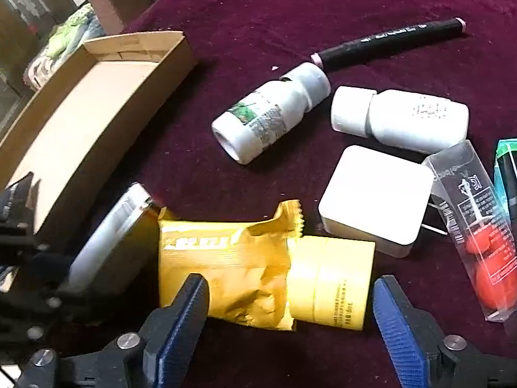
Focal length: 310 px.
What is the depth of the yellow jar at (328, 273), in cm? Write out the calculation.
Actual size ≈ 3.9 cm
Opposite edges: (323, 324), (333, 238)
Size in pixels = √((333 - 323)² + (324 - 238)²) = 87 px
Depth = focal length · actual size / size in pixels = 310 · 3.9 / 87 = 13.9 cm
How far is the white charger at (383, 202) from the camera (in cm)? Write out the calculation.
Actual size ≈ 5.0 cm
Opposite edges: (328, 184), (423, 216)
Size in pixels = √((423 - 328)² + (216 - 184)²) = 100 px
Depth = focal length · actual size / size in pixels = 310 · 5.0 / 100 = 15.5 cm
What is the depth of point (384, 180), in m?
0.151
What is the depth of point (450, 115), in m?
0.149
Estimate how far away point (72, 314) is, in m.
0.134
